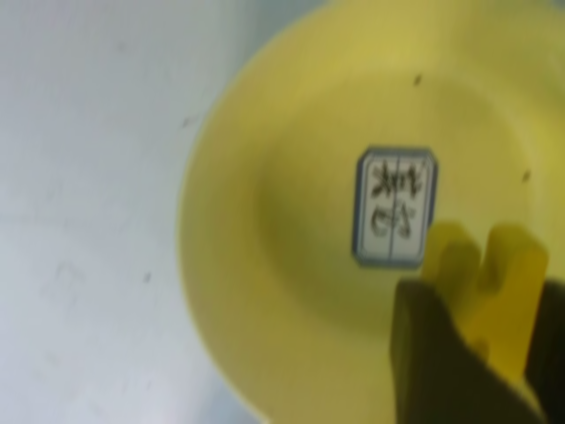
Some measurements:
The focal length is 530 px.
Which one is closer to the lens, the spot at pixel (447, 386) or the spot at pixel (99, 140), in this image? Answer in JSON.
{"answer": "spot at pixel (447, 386)"}

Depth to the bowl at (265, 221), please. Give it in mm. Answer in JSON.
{"answer_mm": 168}

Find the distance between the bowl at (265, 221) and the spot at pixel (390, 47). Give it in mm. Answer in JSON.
{"answer_mm": 63}

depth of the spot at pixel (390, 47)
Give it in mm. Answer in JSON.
{"answer_mm": 150}

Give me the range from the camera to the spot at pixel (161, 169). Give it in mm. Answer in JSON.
{"answer_mm": 176}

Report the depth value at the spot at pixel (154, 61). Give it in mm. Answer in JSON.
{"answer_mm": 170}

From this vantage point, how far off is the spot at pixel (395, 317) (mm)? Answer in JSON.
{"answer_mm": 116}

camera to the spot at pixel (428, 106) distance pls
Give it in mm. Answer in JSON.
{"answer_mm": 162}

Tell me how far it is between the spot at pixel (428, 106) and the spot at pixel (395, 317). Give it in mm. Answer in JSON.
{"answer_mm": 75}

